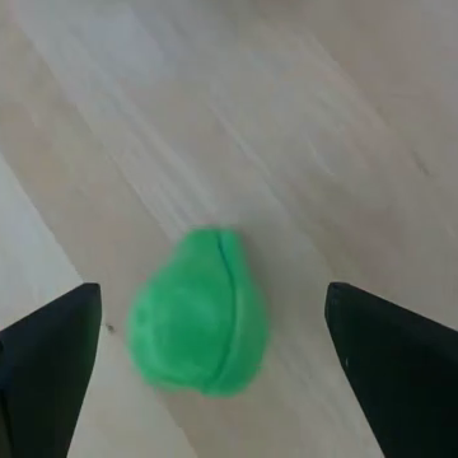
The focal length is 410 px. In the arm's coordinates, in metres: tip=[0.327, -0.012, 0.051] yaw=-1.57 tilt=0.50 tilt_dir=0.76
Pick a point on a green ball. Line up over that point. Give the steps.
Green ball: pixel (197, 309)
Spot straight below the gripper: (240, 292)
Gap right in the image ≈ -0.011 m
Gap up in the image ≈ -0.005 m
Image right, in the arm's axes = (cos(yaw), sin(yaw)) = (cos(-1.57), sin(-1.57)) = (0.001, -1.000)
Image up, in the arm's axes = (-sin(yaw), cos(yaw)) = (1.000, 0.001)
Move = gap right * image right + gap up * image up = -0.011 * (0.001, -1.000) + (-0.005) * (1.000, 0.001) = (-0.005, 0.011) m
Target = tip + move = (0.327, -0.012) + (-0.005, 0.011) = (0.322, -0.001) m
Length of the move = sqrt((-0.005)^2 + 0.011^2) = 0.012 m
Lined up already (within 0.02 m)? 0.012 < 0.02, so yes
